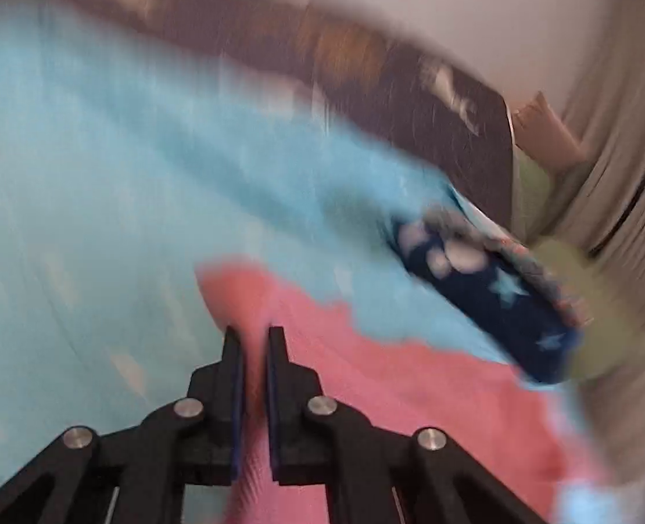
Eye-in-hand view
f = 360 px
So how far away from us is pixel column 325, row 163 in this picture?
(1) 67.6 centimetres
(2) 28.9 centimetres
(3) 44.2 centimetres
1
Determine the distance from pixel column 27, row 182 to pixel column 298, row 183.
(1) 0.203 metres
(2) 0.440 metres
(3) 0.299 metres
2
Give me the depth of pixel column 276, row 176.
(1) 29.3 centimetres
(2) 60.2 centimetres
2
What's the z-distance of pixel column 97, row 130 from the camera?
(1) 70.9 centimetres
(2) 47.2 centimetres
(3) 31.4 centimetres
2
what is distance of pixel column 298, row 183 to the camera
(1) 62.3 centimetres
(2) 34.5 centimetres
1
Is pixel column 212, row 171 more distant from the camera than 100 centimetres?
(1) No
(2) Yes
1
